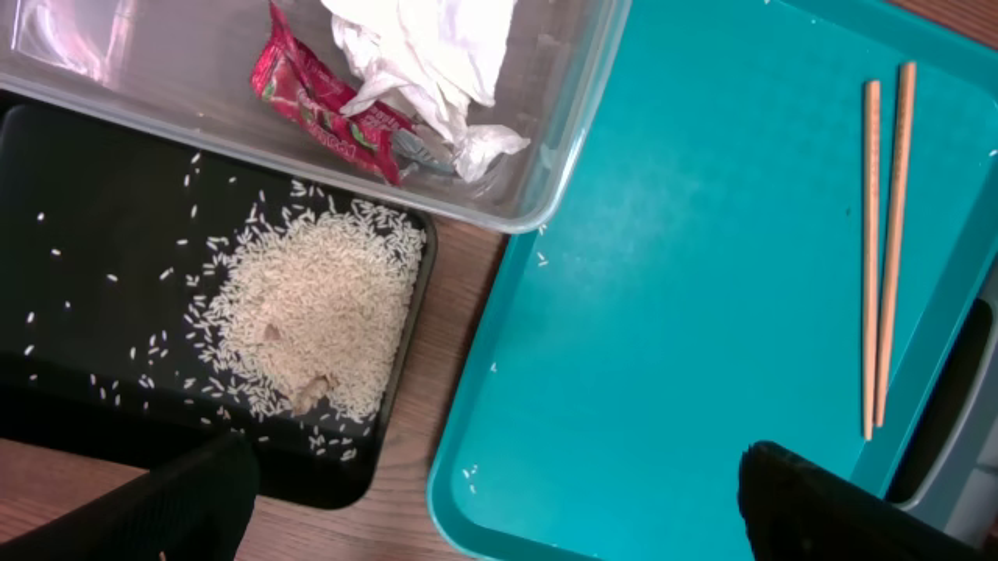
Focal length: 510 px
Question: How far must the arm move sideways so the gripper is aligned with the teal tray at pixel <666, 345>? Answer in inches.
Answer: 4.3 inches right

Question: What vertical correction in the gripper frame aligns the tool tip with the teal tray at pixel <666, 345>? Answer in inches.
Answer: 4.4 inches down

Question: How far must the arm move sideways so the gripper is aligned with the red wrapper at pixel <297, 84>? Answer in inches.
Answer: 4.0 inches left

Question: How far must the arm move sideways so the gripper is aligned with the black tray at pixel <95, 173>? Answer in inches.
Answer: 9.4 inches left

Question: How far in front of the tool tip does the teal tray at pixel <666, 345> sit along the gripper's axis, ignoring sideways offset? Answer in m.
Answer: 0.212 metres

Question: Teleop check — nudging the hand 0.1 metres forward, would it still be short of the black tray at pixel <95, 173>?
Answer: Yes

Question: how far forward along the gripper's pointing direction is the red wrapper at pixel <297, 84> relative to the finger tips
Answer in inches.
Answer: 7.8 inches

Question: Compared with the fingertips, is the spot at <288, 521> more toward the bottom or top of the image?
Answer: Bottom

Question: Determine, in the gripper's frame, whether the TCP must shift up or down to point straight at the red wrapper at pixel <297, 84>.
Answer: Up

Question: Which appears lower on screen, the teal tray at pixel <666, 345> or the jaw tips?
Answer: The jaw tips

